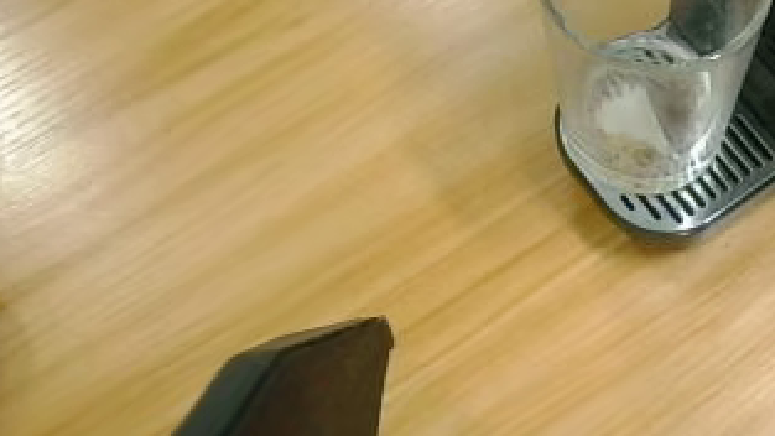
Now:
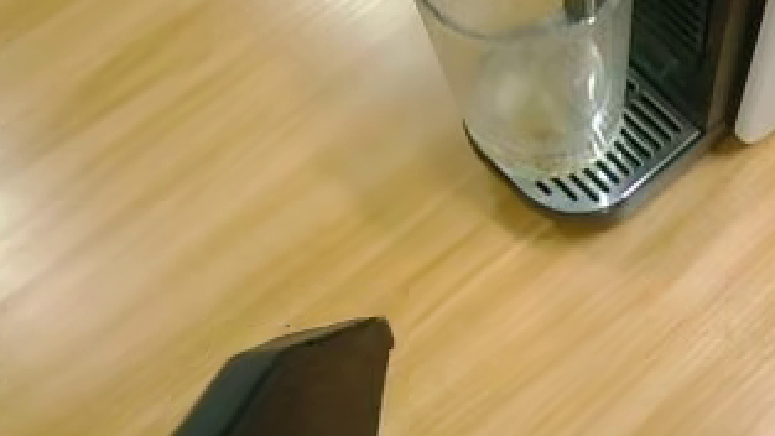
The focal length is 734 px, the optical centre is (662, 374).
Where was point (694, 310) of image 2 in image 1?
[764, 342]
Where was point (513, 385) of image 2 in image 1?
[575, 398]
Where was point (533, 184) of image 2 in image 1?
[618, 197]
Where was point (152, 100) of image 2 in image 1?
[240, 64]
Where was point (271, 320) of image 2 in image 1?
[340, 304]
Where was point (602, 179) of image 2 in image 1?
[688, 201]
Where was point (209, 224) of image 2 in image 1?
[287, 198]
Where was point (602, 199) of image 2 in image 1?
[685, 221]
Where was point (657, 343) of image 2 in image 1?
[723, 371]
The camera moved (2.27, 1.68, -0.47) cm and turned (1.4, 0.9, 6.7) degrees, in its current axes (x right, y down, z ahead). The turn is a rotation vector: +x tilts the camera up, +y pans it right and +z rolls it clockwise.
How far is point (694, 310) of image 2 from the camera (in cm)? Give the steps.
Same point in image 1: (764, 342)
Lens distortion: small
Without the rotation = (764, 342) rotated by (-1.4, -0.9, -6.7) degrees = (749, 349)
Shift in x = 749 - 694 = 55 px
Pixels from centre = 749 - 662 = 87 px
Depth = (focal length * move right - pixels from centre * move ahead) / shift = (734 * 2.27 - 87 * (-0.47)) / 55 = (1666.18 - (-40.89)) / 55 = 1707.07 / 55 = 31.0 cm
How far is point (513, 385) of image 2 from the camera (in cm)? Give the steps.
Same point in image 1: (575, 398)
Lens distortion: small
Without the rotation = (575, 398) rotated by (-1.4, -0.9, -6.7) degrees = (568, 427)
Shift in x = 568 - 513 = 55 px
Pixels from centre = 568 - 662 = -94 px
Depth = (focal length * move right - pixels from centre * move ahead) / shift = (734 * 2.27 - (-94) * (-0.47)) / 55 = (1666.18 - 44.18) / 55 = 1622 / 55 = 29.5 cm
